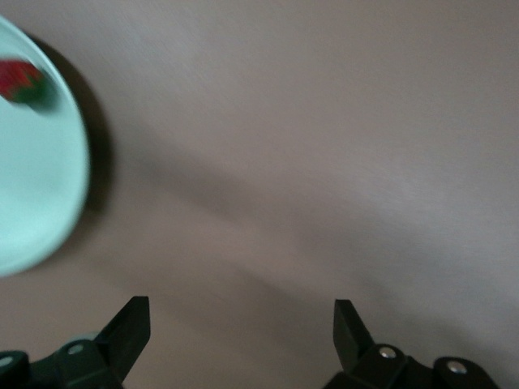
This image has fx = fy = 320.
**Where's the plate @ (x=41, y=194) relative to you, gripper frame, all three ways in cm? Format: JSON Use signs: + is left and down and forward.**
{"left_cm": 16.5, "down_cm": -5.7, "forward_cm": 8.8}

